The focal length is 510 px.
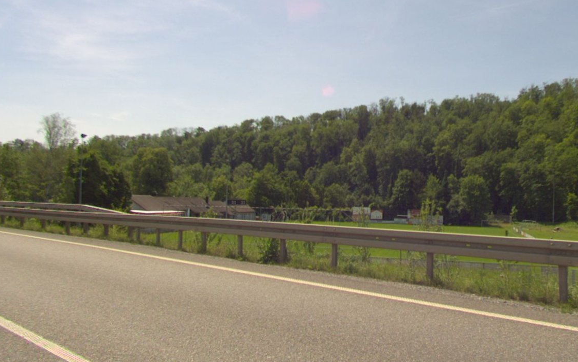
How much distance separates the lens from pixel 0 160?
7360cm

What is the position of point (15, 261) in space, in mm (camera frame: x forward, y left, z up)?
(11024, 5405, -1553)

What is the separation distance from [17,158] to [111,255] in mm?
73639

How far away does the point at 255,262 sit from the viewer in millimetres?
56649

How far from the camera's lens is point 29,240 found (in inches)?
617

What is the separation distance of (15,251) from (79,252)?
1.62 m

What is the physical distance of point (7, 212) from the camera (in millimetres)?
20537

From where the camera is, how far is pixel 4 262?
1104 cm

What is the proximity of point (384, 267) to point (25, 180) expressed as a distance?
171 ft

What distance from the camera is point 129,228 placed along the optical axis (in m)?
14.2

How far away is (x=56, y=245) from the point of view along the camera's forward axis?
46.4 feet

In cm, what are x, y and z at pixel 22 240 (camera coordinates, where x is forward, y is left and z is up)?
(1580, 755, -164)

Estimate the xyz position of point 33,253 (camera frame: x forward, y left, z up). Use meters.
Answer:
(12.56, 5.77, -1.60)

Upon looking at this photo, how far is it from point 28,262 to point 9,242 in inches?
205

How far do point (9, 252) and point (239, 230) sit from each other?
577 centimetres

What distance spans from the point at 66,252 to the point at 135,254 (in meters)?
1.98

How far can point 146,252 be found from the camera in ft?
39.4

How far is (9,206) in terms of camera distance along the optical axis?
2149 centimetres
